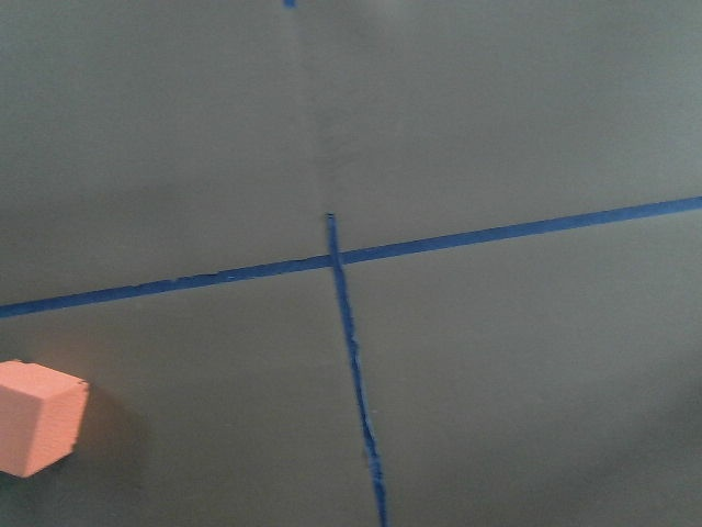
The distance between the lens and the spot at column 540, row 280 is 0.405 metres.
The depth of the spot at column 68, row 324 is 0.415 metres.
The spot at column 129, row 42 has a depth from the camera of 0.414 metres.
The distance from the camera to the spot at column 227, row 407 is 0.412 metres.
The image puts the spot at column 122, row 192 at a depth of 0.415 metres.
